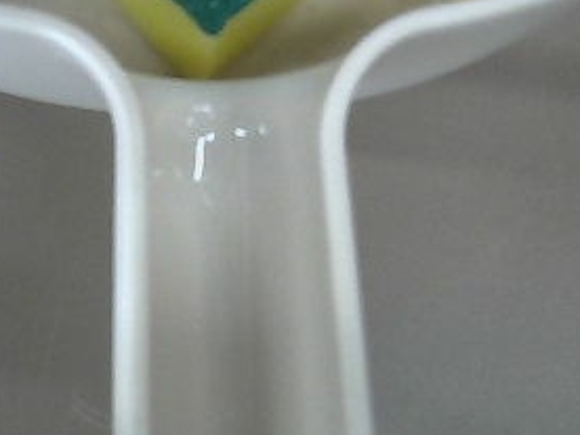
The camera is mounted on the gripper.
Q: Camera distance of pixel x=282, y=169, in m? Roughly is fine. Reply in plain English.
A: Pixel x=282, y=169 lies at roughly 0.14 metres from the camera.
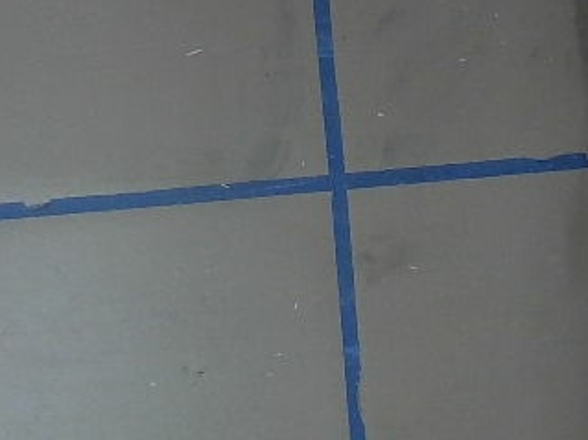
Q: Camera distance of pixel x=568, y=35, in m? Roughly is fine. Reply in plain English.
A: Pixel x=568, y=35 lies at roughly 0.51 metres from the camera.
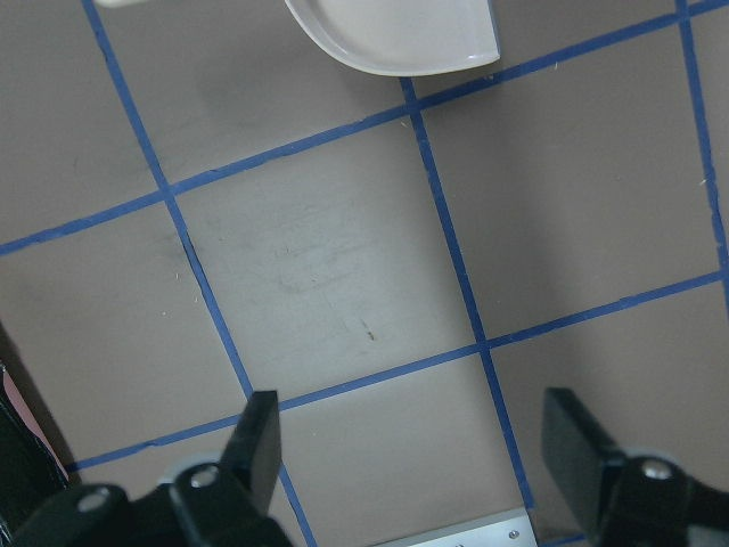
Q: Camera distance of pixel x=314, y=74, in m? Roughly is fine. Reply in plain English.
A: Pixel x=314, y=74 lies at roughly 0.46 metres from the camera.
